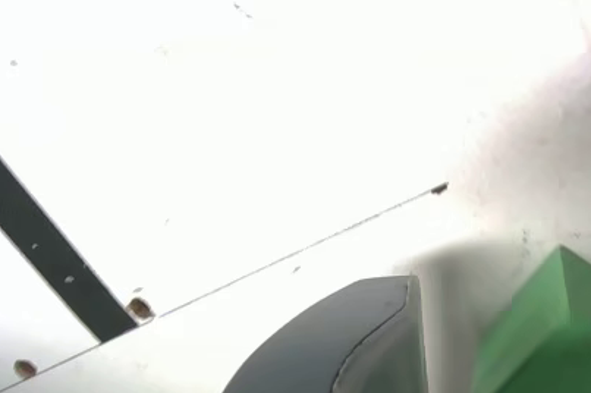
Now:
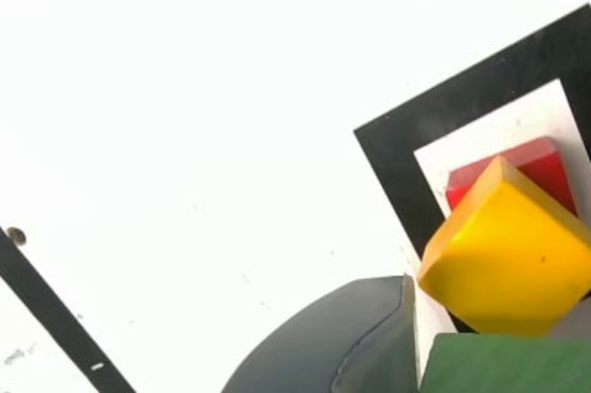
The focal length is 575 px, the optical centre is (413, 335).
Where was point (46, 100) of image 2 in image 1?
out of view
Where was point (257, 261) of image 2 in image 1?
out of view
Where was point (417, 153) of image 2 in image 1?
out of view
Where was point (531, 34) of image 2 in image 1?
out of view
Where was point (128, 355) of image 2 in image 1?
[19, 137]
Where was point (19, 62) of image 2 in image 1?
out of view
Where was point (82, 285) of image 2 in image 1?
out of view
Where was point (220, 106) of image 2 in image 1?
out of view
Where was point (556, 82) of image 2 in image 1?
out of view
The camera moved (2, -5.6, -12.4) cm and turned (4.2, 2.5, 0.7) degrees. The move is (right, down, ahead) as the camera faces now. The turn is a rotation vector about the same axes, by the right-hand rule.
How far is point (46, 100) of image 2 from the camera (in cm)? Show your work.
Same point in image 1: out of view, so can't triangulate
Estimated depth: about 23.7 cm
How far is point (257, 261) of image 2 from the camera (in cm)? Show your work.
Same point in image 1: out of view, so can't triangulate
Estimated depth: about 26.0 cm
